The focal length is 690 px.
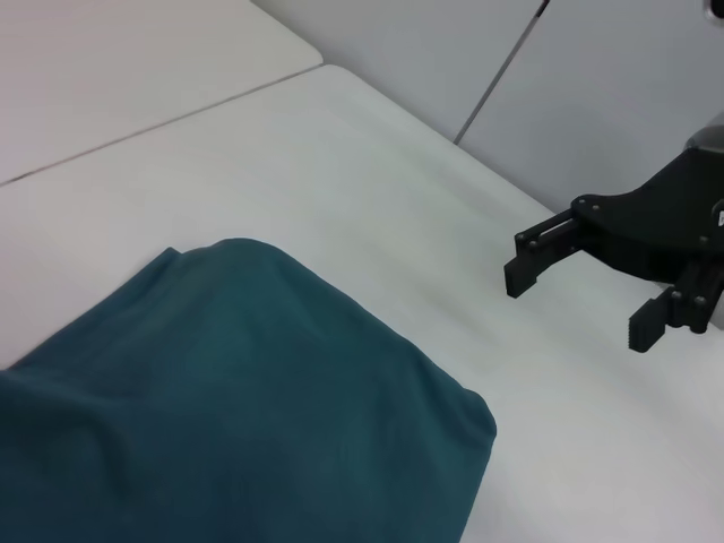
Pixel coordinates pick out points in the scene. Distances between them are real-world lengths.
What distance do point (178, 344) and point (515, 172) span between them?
511mm

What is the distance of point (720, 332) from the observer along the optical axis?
75.6 centimetres

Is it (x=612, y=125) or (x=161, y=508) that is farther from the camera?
(x=612, y=125)

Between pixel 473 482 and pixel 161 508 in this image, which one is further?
pixel 473 482

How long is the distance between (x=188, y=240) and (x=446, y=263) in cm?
23.6

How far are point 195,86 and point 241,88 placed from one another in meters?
0.053

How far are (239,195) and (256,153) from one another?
0.231 feet

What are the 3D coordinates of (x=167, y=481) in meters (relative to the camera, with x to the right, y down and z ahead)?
(-0.092, 0.102, 0.344)

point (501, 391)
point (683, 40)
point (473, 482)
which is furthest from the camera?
point (683, 40)

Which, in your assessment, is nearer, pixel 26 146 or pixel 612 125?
pixel 26 146

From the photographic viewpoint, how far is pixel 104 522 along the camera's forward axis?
12.44 inches

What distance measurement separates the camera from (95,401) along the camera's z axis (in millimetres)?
357

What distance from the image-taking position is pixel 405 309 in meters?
0.533

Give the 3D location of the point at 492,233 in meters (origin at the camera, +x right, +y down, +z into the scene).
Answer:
(0.138, -0.043, 0.686)

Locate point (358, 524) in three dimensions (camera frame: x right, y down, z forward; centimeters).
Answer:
(0.2, 13.4, 37.4)

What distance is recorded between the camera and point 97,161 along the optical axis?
49.3 cm

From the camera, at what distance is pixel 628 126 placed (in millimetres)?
715

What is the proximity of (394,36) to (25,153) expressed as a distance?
0.461 meters

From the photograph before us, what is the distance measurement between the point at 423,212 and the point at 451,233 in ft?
0.112

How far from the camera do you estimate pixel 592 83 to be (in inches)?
28.00

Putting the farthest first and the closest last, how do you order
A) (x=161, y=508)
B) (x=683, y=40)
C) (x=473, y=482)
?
1. (x=683, y=40)
2. (x=473, y=482)
3. (x=161, y=508)

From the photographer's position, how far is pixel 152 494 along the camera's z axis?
1.102 feet

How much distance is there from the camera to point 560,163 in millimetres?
766
